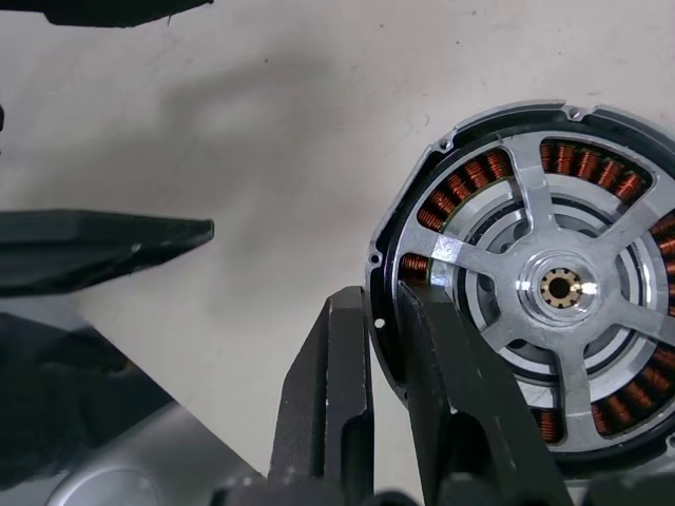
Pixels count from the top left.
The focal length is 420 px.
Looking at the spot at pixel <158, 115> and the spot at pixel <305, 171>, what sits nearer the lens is the spot at pixel <305, 171>.
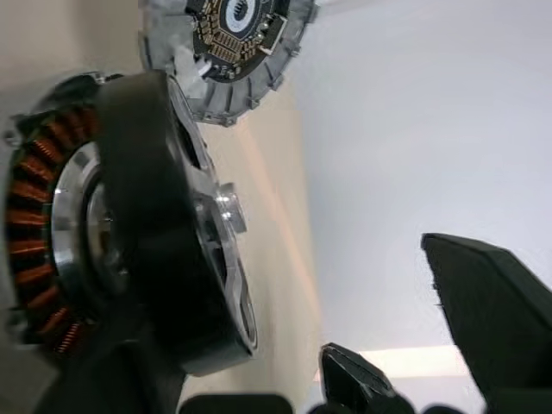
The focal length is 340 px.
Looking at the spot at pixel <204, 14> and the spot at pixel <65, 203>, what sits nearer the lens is the spot at pixel <65, 203>.
